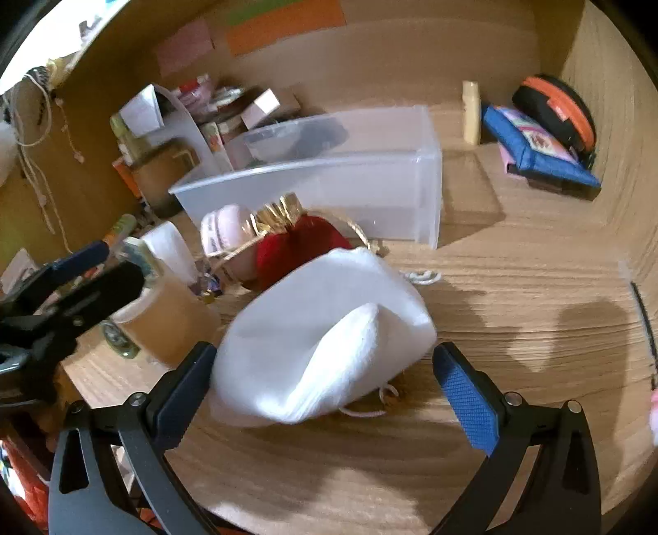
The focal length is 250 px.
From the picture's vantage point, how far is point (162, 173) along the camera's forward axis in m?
0.309

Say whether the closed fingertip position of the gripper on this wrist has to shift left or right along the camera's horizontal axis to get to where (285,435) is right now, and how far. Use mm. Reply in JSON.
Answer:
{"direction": "left", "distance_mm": 23}

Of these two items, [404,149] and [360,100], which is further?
[360,100]

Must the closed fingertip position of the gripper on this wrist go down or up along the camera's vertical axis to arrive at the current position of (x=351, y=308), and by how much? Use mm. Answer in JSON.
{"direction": "up", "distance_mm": 22}

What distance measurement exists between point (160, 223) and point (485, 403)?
1.510 ft

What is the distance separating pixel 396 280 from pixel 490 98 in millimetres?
399

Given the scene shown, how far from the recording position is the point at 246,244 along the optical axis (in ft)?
0.532

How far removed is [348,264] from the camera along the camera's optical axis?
121mm

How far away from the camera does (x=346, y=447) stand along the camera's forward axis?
107mm

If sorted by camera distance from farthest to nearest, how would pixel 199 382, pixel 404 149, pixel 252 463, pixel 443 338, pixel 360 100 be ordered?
pixel 360 100 > pixel 404 149 > pixel 443 338 > pixel 252 463 > pixel 199 382

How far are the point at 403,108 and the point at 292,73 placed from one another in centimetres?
23.2

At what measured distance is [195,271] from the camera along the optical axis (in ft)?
0.693

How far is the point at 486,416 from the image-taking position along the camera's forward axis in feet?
0.190

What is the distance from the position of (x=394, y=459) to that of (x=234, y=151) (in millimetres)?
369

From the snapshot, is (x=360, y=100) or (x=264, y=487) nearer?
(x=264, y=487)

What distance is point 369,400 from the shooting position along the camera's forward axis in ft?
0.401

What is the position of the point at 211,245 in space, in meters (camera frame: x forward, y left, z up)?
(0.159, 0.077, 0.020)

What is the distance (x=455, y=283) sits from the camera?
160 millimetres

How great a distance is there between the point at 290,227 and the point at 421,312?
104mm

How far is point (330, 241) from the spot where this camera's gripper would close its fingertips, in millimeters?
76

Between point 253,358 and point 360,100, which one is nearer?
point 253,358

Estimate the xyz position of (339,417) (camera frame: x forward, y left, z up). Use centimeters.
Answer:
(12.0, -0.8, -7.6)

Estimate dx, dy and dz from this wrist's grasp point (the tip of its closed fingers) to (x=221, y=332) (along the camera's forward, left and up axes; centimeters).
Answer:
(4.7, 7.9, -0.7)

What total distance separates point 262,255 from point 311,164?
0.067 m

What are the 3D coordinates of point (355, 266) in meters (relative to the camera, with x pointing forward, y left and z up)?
(0.120, -0.014, 0.004)

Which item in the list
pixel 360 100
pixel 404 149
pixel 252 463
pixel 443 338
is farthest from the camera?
pixel 360 100

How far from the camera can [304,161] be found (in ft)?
0.504
